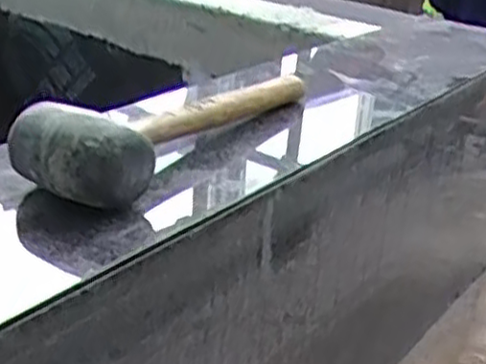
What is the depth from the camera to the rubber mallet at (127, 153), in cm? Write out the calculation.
Opposite edges: (10, 127), (304, 95)
Physical size parallel to the image plane ≈ 25.0 cm
Size in pixels = √((304 − 10)² + (127 − 95)²) = 296 px
Focal length ≈ 740 px
Depth = focal length × physical size / size in pixels = 740 × 25.0 / 296 = 62.5 cm
